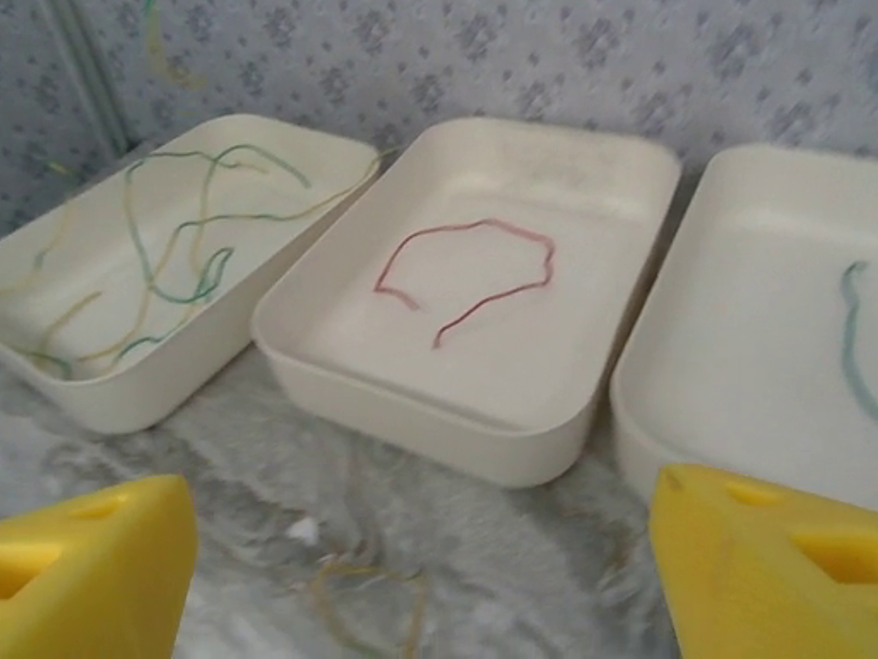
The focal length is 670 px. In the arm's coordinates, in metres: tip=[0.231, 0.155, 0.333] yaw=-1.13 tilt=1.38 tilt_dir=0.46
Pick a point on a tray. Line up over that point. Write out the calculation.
Tray: pixel (493, 403)
Going straight down, the gripper lands: below the image
Gap right in the image: about 0.024 m
Gap up in the image: about 0.281 m
Image right, in the arm's axes = (cos(yaw), sin(yaw)) = (cos(-1.13), sin(-1.13)) = (0.427, -0.904)
Image up, in the arm's axes = (-sin(yaw), cos(yaw)) = (0.904, 0.427)
Move = gap right * image right + gap up * image up = 0.024 * (0.427, -0.904) + 0.281 * (0.904, 0.427) = (0.264, 0.098) m
Goal = tip + move = (0.231, 0.155) + (0.264, 0.098) = (0.495, 0.253) m
Length of the move = sqrt(0.264^2 + 0.098^2) = 0.282 m
Lined up before the move (within 0.02 m)? 0.282 >= 0.02, so no
